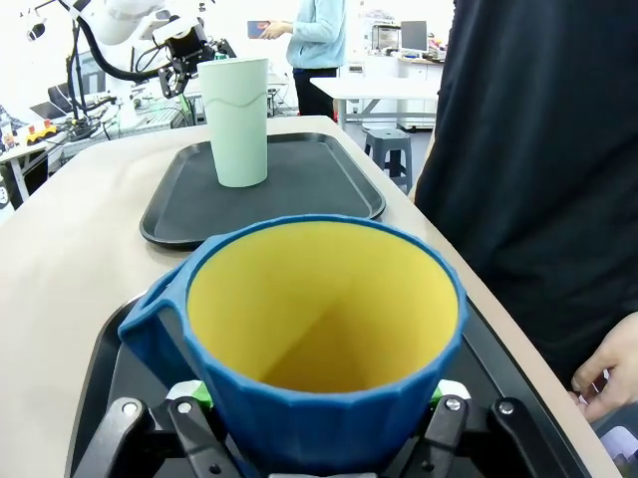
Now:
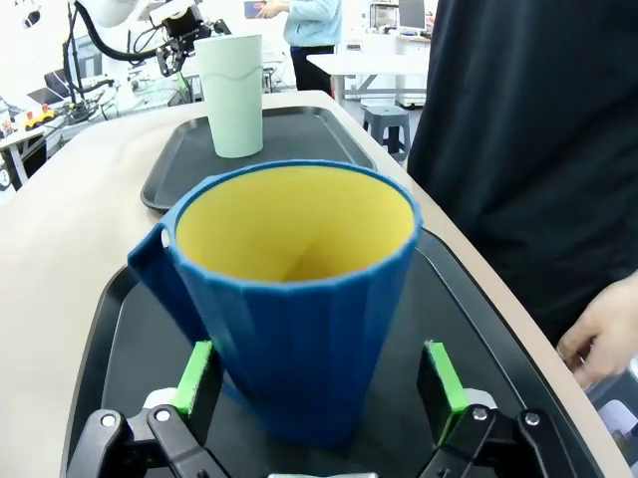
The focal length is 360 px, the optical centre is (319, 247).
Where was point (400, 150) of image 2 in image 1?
[401, 174]
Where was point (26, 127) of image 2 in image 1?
[28, 142]
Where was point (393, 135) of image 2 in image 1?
[394, 159]
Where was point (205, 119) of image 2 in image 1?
[208, 144]
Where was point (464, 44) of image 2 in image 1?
[477, 73]
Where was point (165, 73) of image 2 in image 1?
[168, 94]
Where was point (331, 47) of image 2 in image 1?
[334, 69]
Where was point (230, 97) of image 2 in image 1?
[234, 124]
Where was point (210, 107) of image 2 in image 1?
[213, 133]
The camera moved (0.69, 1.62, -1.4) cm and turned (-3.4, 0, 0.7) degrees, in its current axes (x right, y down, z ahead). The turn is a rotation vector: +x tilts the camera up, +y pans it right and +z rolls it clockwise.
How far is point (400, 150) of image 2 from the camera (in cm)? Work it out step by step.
Match in image 1: (401, 174)
Lens distortion: small
With the camera's turn undone = (401, 174) rotated by (3.4, 0, -0.7) degrees = (401, 150)
Parallax in x = 401 − 400 = 1 px, too small to triangulate
Depth by eye ≈ 254.7 cm
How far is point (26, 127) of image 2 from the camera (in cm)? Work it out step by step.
Match in image 1: (28, 142)
Lens distortion: too large to triangulate
Depth by eye ≈ 136.3 cm
